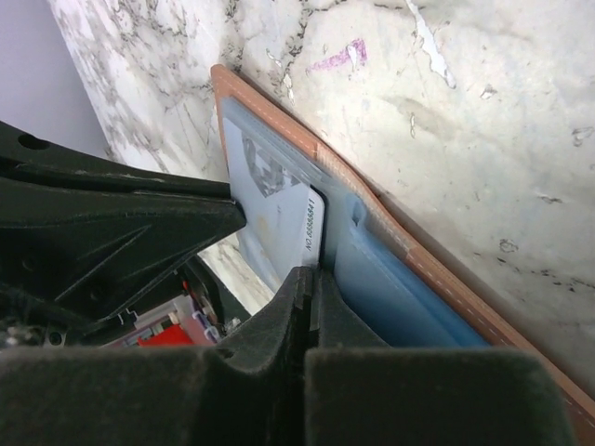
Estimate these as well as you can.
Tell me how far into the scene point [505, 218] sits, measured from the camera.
7.6cm
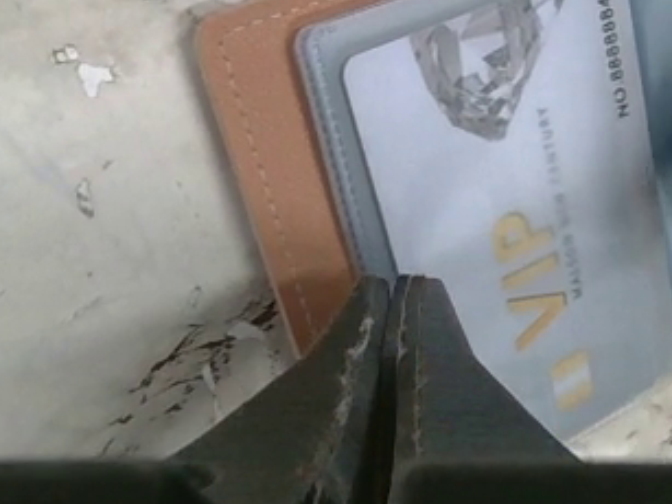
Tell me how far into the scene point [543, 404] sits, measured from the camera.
18.1cm
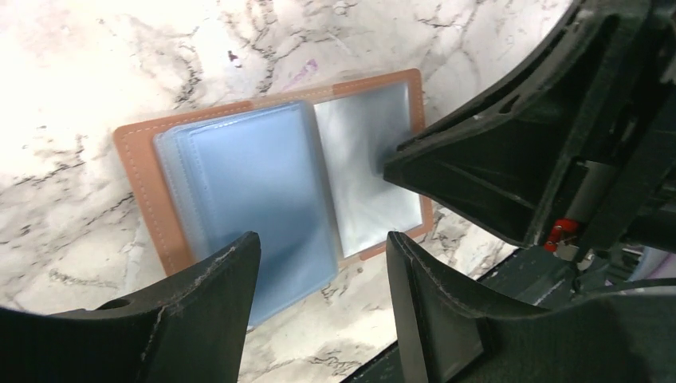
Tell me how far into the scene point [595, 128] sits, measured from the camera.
10.9cm
